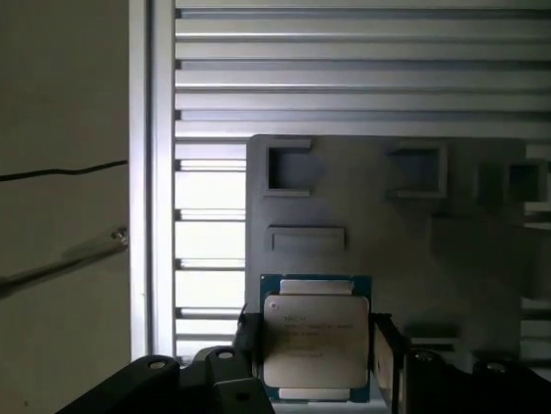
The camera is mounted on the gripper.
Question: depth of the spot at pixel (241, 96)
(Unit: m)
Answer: 0.305

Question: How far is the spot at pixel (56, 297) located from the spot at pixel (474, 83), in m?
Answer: 1.242

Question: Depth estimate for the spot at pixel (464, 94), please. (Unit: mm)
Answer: 298

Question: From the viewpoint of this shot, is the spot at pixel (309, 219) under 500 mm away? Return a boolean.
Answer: True

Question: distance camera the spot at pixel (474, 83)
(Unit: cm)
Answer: 29.7

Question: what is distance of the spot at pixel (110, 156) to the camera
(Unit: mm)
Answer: 1139

